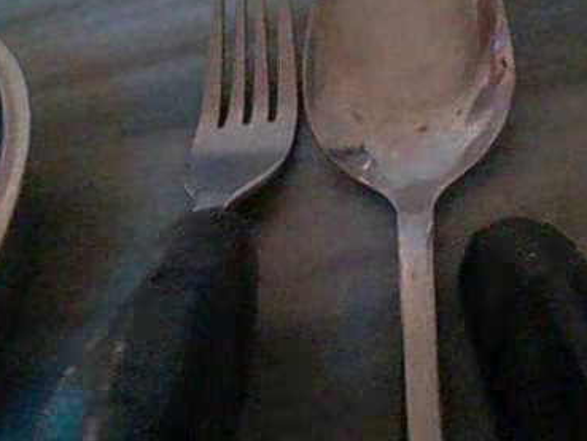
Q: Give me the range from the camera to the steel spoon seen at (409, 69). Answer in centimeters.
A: Roughly 12.6 cm.
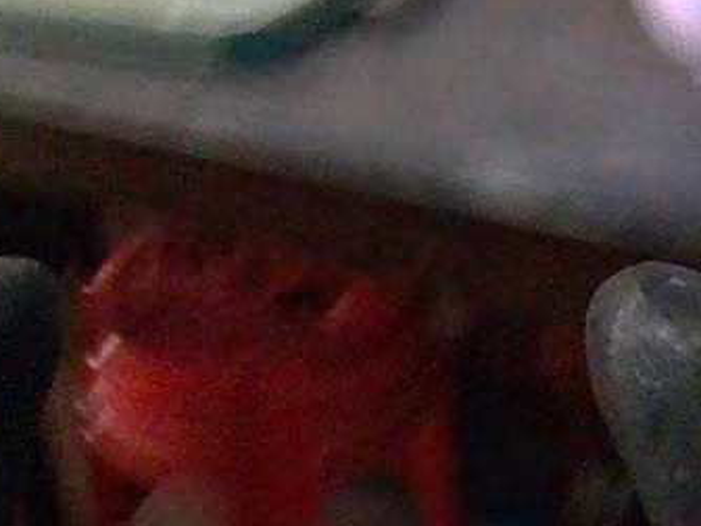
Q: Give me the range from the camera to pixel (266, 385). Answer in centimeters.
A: Roughly 63.0 cm.
